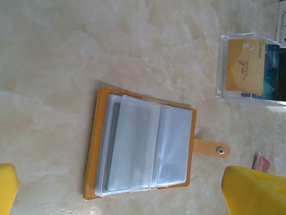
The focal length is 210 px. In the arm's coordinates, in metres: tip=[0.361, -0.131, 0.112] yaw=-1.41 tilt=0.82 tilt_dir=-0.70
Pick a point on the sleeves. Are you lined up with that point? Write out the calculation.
Sleeves: at (145, 146)
Where the gripper would land if it went straight down: (46, 145)
Offset right in the picture: about 0.103 m
Offset up in the picture: about -0.010 m
Picture right, in the arm's axes = (cos(yaw), sin(yaw)) = (cos(-1.41), sin(-1.41)) = (0.160, -0.987)
Picture up, in the arm's axes = (-sin(yaw), cos(yaw)) = (0.987, 0.160)
Move = offset right * picture right + offset up * picture up = 0.103 * (0.160, -0.987) + (-0.010) * (0.987, 0.160) = (0.007, -0.103) m
New position = tip + move = (0.361, -0.131) + (0.007, -0.103) = (0.368, -0.234) m
Distance to move = sqrt(0.007^2 + (-0.103)^2) = 0.103 m
Lined up (within 0.02 m)? 0.103 >= 0.02, so no
